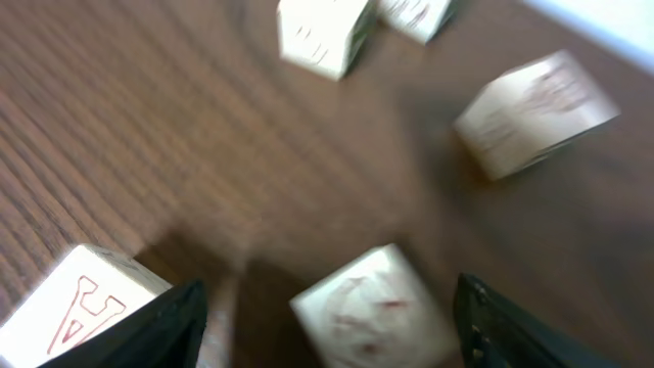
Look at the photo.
Q1. How far is the block @ <544, 102> from my fingertips? Tell me briefly.
A1. About 10.0 cm straight-line.

